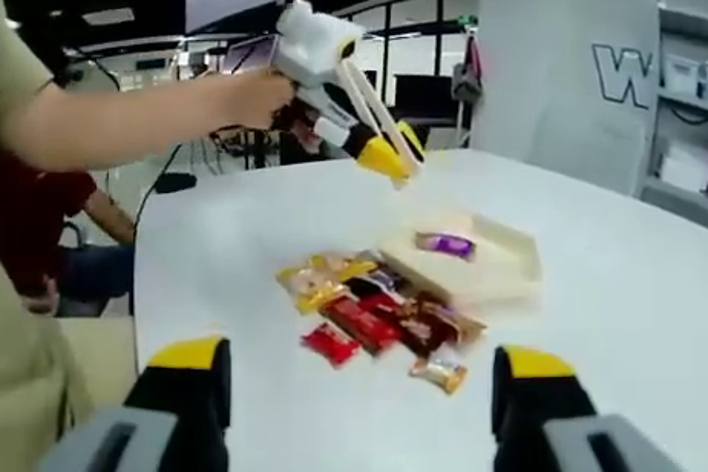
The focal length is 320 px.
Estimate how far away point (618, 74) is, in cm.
172.0
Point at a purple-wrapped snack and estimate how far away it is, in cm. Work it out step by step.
Location: (445, 247)
Edges: (415, 236), (475, 250)
Size in the image = √((475 - 415)² + (250 - 236)²) = 62 px
Real size ≈ 8.4 cm
Depth = focal length × real size / size in the image = 320 × 8.4 / 62 = 43.4 cm
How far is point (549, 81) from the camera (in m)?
2.152
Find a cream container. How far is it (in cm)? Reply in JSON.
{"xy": [471, 267], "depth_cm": 38.1}
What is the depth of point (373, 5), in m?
4.172
